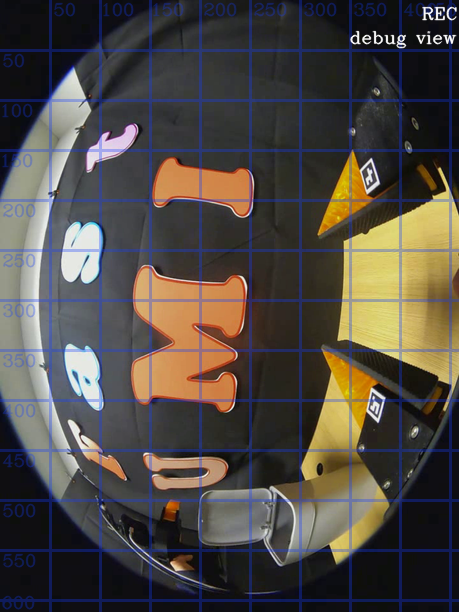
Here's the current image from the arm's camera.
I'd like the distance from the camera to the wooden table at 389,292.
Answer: 33.4 centimeters
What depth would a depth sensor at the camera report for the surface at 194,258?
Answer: 45.9 centimeters
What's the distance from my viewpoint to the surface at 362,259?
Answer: 44.4 centimeters
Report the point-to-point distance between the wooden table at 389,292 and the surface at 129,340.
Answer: 73.5 centimeters
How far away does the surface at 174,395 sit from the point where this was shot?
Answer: 47.7 centimeters
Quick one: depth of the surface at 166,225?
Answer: 45.1 centimeters
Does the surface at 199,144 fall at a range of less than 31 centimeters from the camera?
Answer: No
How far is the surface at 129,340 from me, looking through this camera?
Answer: 46.9 centimeters
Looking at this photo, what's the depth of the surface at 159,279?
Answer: 45.4 centimeters
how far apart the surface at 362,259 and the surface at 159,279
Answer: 61.0 centimeters
